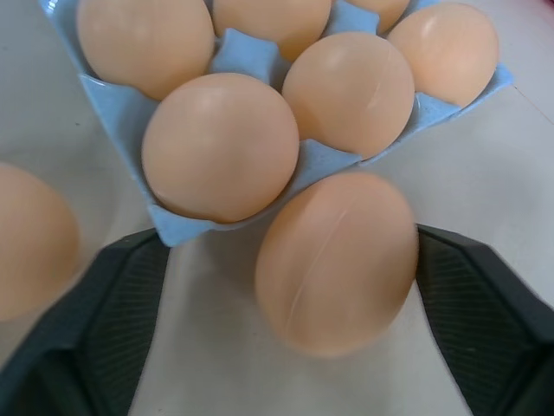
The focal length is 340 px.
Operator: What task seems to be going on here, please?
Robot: Handling eggs beside a carton
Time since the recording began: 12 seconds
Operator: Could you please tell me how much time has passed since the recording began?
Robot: 12 seconds have passed since the recording began.
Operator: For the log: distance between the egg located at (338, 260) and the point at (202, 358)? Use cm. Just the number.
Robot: 5
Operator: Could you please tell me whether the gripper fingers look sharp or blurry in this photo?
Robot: The gripper fingers look blurry.
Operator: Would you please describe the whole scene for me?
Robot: Several brown eggs sit in a light blue carton on a pale surface, with more eggs outside it. Two dark gripper fingers reach in from the bottom of the view, on either side of one of the loose eggs.
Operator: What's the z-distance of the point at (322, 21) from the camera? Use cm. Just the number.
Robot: 10
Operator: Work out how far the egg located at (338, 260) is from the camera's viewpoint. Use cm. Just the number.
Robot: 8
